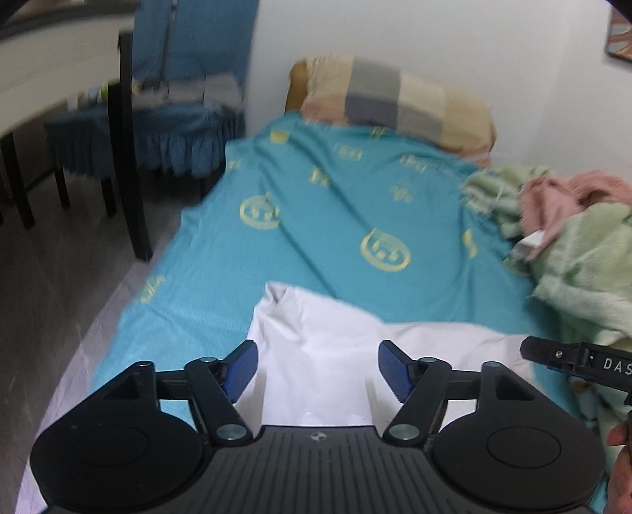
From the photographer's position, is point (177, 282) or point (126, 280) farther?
point (126, 280)

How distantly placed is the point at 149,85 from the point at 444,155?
110.2cm

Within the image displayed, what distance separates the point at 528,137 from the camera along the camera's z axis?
1.017 meters

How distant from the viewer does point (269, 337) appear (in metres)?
0.247

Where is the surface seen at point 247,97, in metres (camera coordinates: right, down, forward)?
(-0.302, -0.772, 1.074)

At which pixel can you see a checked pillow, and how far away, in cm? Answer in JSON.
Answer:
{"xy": [399, 103], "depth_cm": 80.8}

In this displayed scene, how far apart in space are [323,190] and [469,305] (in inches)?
12.08

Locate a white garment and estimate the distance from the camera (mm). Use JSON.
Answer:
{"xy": [328, 348], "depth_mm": 248}

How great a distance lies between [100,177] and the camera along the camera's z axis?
2.630ft

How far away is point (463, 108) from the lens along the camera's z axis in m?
0.843

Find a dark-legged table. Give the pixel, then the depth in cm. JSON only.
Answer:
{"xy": [126, 158], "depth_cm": 59.7}

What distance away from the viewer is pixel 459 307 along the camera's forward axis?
35.3cm

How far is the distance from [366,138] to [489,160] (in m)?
0.499

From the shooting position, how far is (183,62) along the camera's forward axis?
88.2 cm

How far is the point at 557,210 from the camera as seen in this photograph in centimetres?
43.5

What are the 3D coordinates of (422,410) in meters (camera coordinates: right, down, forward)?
(0.028, 0.035, 0.070)

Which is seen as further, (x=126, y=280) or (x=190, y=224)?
(x=126, y=280)

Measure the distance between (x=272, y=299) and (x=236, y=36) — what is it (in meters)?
1.173

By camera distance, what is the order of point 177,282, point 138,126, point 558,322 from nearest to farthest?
point 177,282 < point 558,322 < point 138,126

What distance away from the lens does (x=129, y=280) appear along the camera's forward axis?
0.778m
